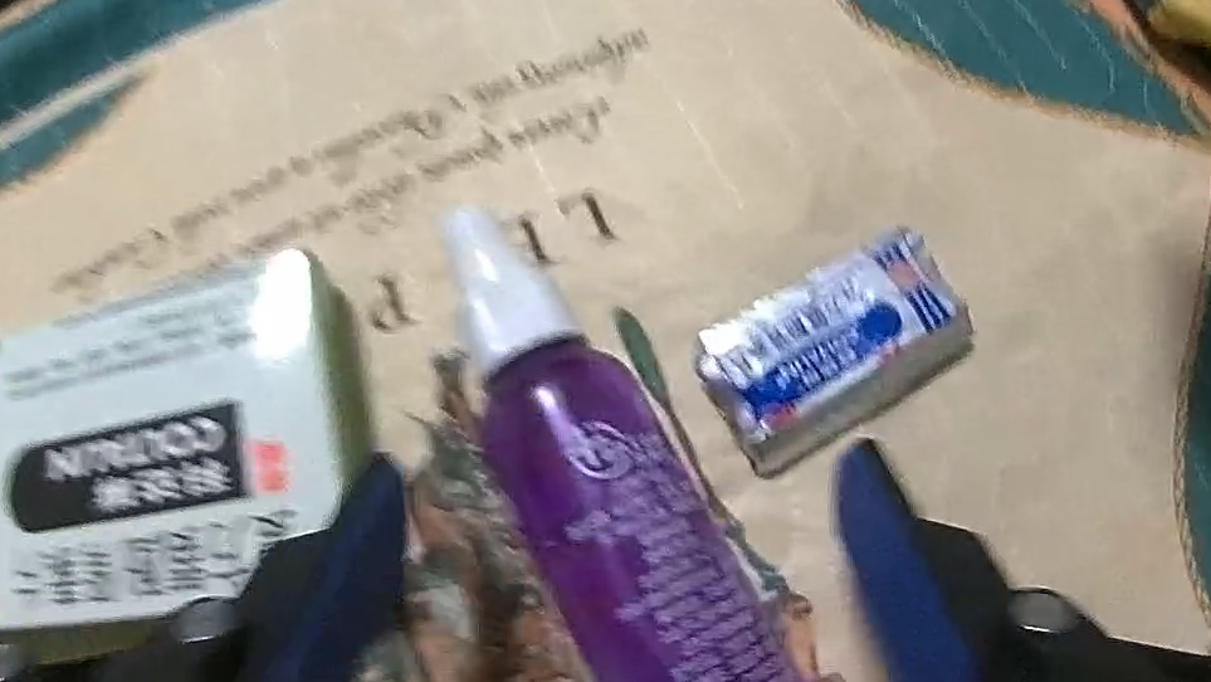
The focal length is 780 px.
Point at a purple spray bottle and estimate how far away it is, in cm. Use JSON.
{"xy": [663, 545], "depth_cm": 11.7}
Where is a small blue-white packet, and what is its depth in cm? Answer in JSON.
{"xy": [831, 363], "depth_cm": 15.0}
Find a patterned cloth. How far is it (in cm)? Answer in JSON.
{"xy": [942, 93], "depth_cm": 18.9}
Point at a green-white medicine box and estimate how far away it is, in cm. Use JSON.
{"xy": [121, 453], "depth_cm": 12.9}
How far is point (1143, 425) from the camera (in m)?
0.15
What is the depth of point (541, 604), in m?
0.14
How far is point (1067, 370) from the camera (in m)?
0.16
